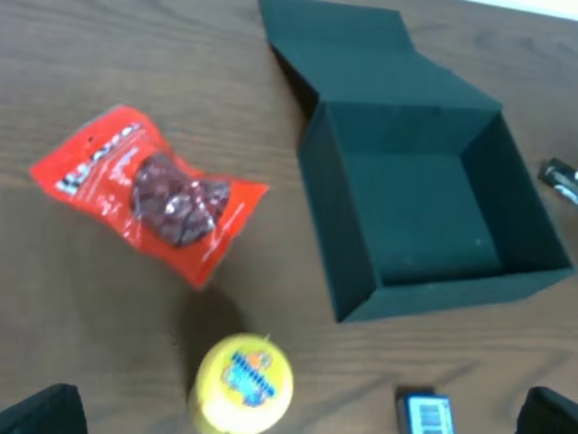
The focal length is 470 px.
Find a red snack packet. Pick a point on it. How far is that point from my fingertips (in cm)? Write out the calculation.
Where the fingertips would meet: pixel (292, 411), depth ~ 9.5 cm
Red snack packet: pixel (179, 209), depth ~ 37.9 cm
Forward = object depth - fingertip depth = 37.9 - 9.5 = 28.4 cm
Right of the fingertips ~ -9.4 cm
Down from the fingertips ~ -6.1 cm
Distance = sqrt(forward**2 + right**2 + down**2) = sqrt(28.4**2 + (-9.4)**2 + (-6.1)**2) = 30.5 cm
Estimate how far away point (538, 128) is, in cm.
61.1
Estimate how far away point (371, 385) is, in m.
0.389
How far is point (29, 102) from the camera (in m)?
0.418
